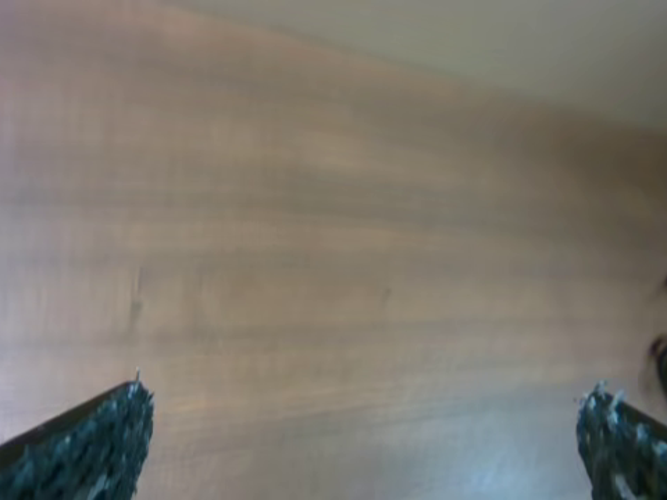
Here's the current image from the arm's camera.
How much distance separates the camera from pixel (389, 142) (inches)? 17.5 in
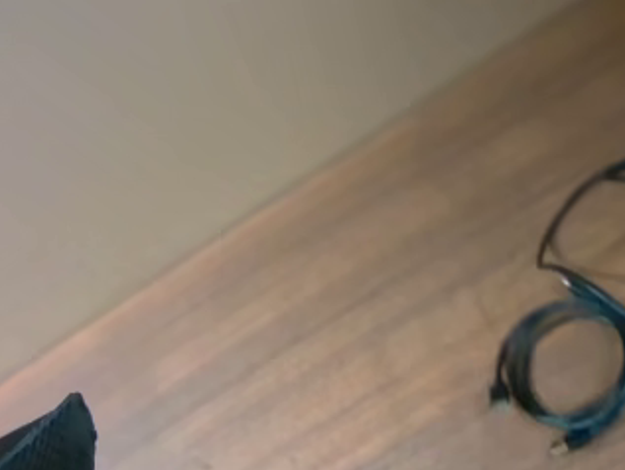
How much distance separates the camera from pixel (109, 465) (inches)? 27.9 in
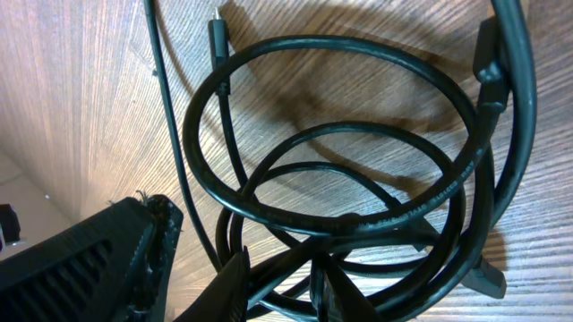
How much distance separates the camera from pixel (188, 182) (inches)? 10.7 in
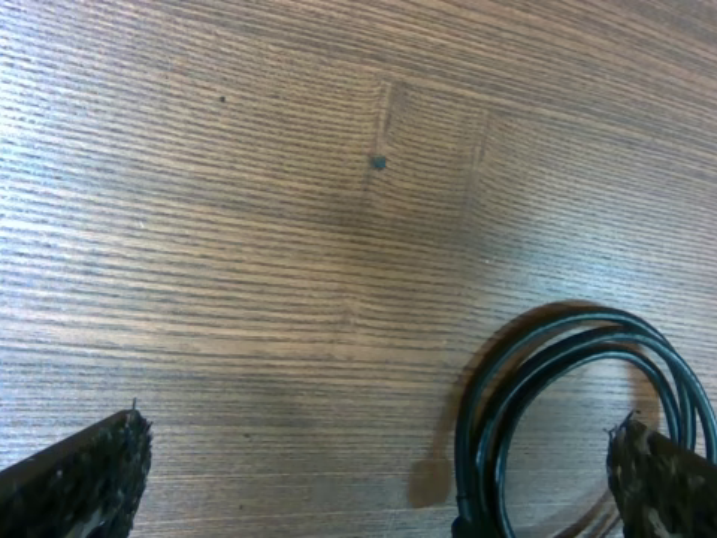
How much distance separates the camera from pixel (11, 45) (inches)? 5.1 in
